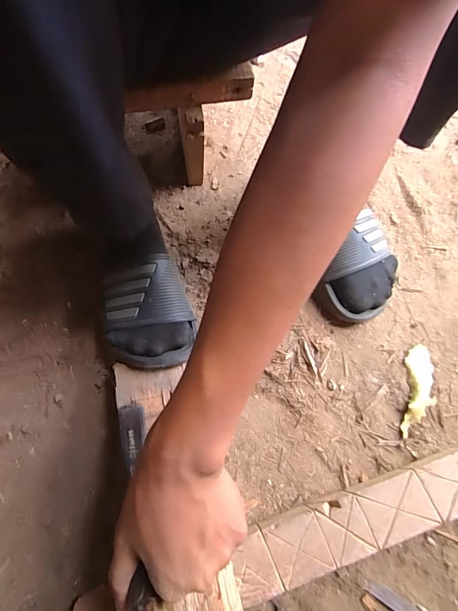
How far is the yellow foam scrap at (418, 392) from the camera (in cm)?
41.1
